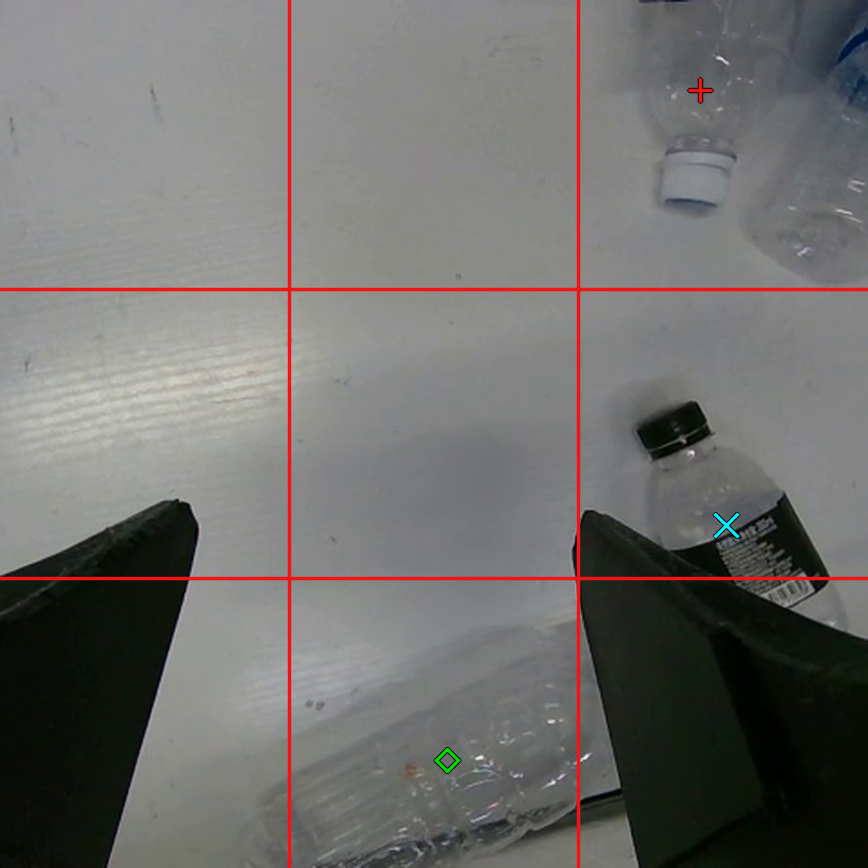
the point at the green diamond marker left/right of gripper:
right
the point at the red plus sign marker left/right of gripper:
right
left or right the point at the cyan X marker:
right
